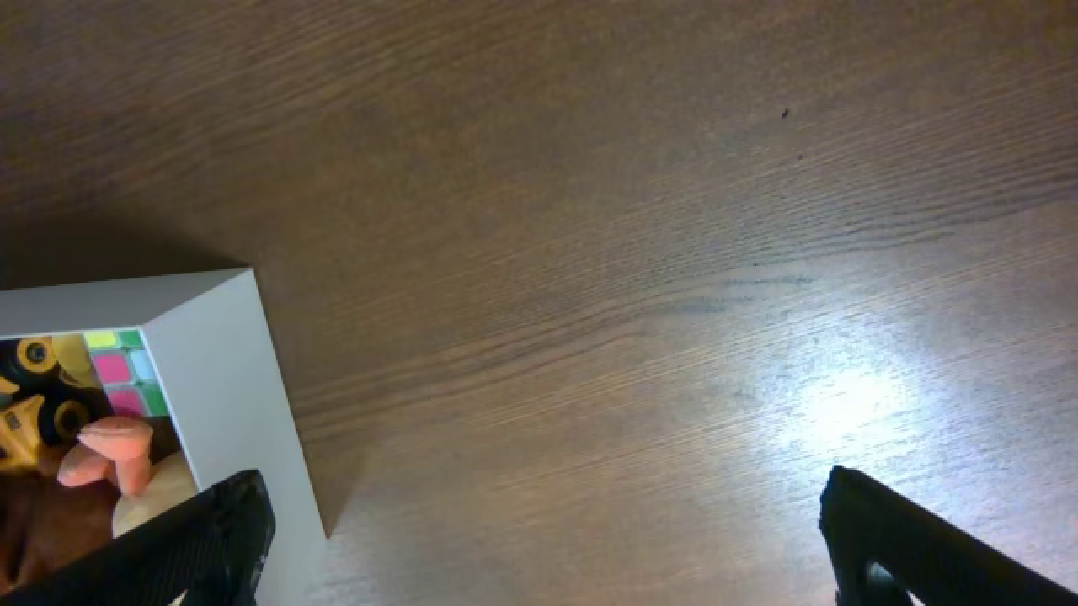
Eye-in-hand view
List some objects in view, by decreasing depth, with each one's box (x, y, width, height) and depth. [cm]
- orange plastic toy: [57, 417, 96, 80], 26.3 cm
- colorful puzzle cube: [83, 330, 85, 87], 26.0 cm
- white box: [0, 269, 325, 337], 25.9 cm

